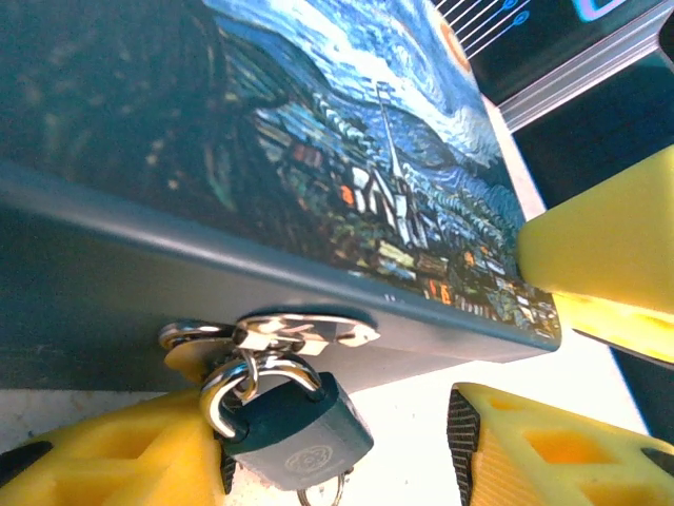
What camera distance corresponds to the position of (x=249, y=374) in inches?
2.59

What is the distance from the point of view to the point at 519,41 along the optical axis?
1.740 ft

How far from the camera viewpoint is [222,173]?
0.044 m

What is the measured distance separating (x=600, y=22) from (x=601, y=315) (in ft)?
1.962

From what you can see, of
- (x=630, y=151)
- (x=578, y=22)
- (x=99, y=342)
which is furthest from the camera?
(x=630, y=151)

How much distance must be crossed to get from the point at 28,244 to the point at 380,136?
0.174 ft

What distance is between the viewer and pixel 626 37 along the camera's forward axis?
21.77 inches

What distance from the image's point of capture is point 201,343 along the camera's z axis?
6.2 centimetres

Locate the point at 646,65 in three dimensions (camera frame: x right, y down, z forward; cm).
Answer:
(42.7, -25.7, 56.0)

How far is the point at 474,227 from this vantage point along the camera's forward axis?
0.087 m

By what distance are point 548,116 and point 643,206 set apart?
656 millimetres

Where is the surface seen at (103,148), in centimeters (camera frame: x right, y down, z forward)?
(-2.1, -0.9, 3.6)

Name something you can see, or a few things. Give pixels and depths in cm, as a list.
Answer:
- metal hasp (300, 332): 5.7 cm

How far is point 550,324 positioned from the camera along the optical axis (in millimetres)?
98

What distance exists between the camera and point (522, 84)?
0.623 meters

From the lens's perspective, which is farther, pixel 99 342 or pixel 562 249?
pixel 562 249

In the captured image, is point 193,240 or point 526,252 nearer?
point 193,240

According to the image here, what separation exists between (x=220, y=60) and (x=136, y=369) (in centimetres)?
5.8
